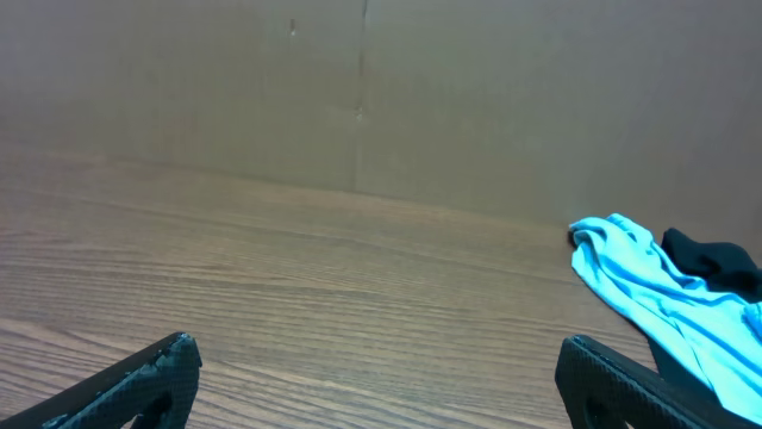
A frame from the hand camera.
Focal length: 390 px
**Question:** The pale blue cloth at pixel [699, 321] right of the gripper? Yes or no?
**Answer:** yes

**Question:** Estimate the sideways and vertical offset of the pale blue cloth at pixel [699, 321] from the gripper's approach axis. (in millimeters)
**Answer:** right 319 millimeters, down 185 millimeters

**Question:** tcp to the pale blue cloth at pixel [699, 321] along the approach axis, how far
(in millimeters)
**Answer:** 233 millimeters

